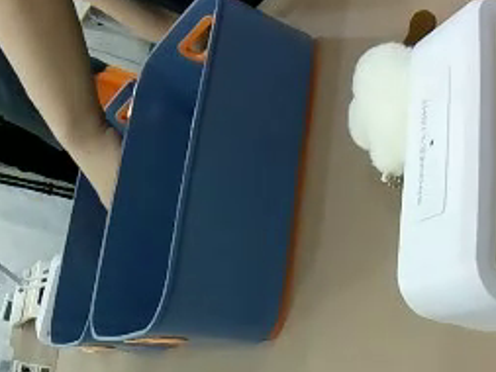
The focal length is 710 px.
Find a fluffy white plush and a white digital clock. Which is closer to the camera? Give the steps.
Fluffy white plush: pixel (381, 75), depth ≈ 38.5 cm
White digital clock: pixel (495, 183), depth ≈ 25.3 cm
Compare the depths: 25.3 < 38.5
Closer: white digital clock
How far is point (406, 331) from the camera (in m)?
0.39
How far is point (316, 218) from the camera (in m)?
0.51
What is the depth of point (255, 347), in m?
0.55
